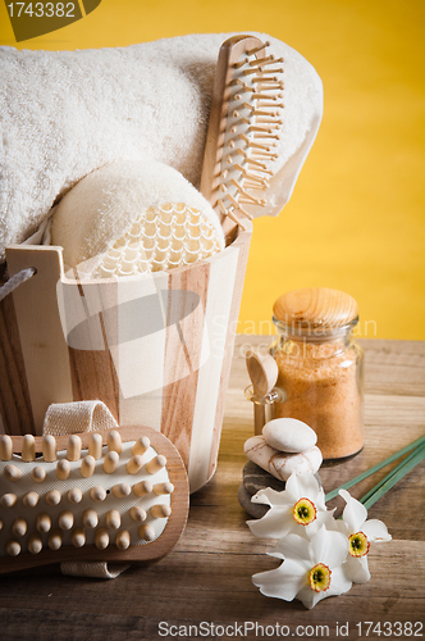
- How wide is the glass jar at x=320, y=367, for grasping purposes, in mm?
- Approx. 58mm
